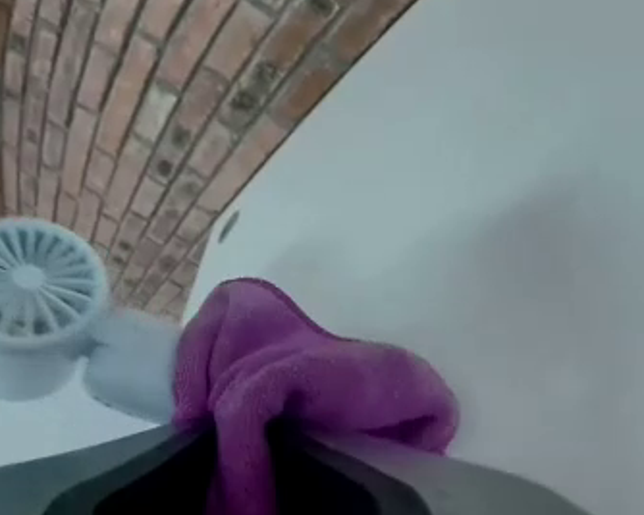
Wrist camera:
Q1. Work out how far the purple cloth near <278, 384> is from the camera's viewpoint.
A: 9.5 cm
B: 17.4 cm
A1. A

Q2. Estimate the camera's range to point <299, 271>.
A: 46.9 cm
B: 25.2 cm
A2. B

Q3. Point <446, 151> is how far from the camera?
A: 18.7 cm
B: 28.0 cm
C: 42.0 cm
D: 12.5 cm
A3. A

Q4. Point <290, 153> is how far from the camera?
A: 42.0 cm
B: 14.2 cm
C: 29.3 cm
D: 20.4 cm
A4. A

